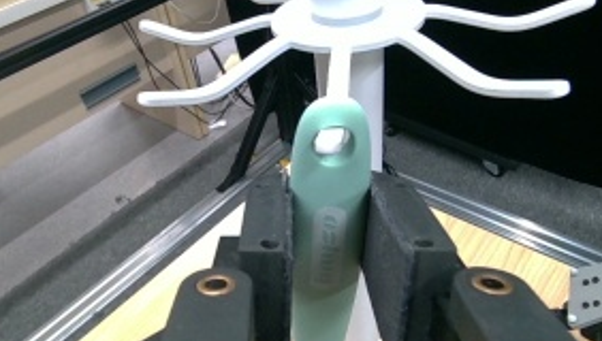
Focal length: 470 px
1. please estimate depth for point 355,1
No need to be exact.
approx. 0.1 meters
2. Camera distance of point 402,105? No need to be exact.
approx. 1.6 meters
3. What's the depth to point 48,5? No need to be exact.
approx. 1.2 meters
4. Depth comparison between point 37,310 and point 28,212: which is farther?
point 28,212
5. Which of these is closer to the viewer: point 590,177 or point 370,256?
point 370,256
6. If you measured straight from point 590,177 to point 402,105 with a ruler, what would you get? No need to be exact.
approx. 0.6 meters
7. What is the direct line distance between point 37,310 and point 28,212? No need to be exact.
approx. 0.5 meters
